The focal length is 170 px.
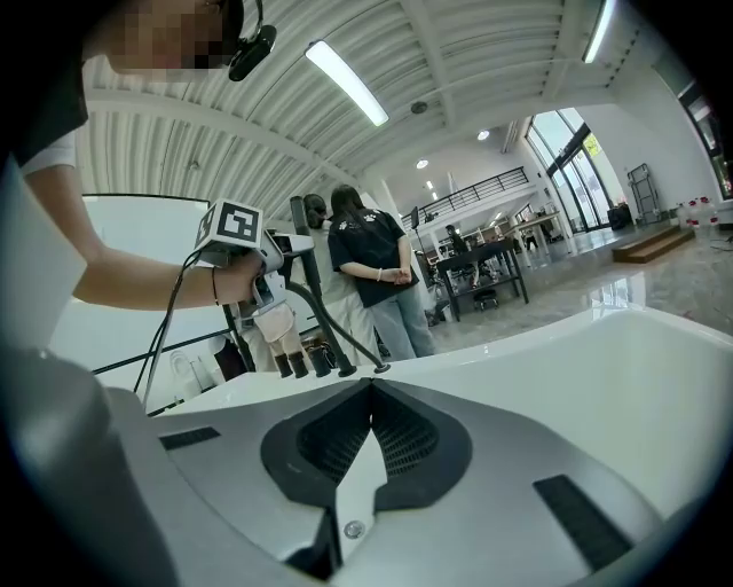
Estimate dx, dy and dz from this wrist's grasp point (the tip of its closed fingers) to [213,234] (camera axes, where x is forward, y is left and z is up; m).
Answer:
(0.048, 0.176, 0.123)

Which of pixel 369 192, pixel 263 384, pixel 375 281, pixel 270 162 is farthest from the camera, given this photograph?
pixel 369 192

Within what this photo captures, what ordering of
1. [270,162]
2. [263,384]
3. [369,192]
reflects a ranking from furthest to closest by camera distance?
[369,192] → [270,162] → [263,384]

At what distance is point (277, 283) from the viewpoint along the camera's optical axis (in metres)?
0.244

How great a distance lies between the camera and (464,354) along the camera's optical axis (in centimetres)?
31.0

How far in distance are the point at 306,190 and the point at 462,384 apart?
338.1 cm

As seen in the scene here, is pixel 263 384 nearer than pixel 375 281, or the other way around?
pixel 263 384

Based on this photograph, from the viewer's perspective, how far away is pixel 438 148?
2144 mm

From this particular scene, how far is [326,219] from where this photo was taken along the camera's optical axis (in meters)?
1.069

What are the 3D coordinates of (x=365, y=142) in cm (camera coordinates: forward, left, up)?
(203.1, 6.1, 220.5)

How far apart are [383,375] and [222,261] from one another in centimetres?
36.7

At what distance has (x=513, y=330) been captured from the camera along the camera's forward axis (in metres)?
1.312

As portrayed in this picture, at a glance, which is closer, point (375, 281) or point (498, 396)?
point (498, 396)

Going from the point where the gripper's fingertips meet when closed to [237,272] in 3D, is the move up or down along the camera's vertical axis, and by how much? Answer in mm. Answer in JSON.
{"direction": "up", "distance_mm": 84}

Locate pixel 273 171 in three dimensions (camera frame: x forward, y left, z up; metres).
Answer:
(1.952, 1.375, 1.746)

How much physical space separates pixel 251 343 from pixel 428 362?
1495 mm

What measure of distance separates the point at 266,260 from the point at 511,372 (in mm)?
433

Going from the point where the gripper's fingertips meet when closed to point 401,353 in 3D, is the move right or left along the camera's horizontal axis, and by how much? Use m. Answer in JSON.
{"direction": "right", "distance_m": 0.204}

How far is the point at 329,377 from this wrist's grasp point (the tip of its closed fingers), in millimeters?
383

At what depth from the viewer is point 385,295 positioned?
1.009 m

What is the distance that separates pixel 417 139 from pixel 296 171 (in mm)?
1954

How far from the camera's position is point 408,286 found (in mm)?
1020

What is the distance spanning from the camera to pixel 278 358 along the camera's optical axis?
1.798 ft

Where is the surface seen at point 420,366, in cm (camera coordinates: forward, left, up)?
(33.8, -10.6, -15.0)

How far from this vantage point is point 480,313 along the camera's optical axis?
2.109 meters

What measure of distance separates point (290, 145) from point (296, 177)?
69.7 centimetres

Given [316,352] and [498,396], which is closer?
[498,396]
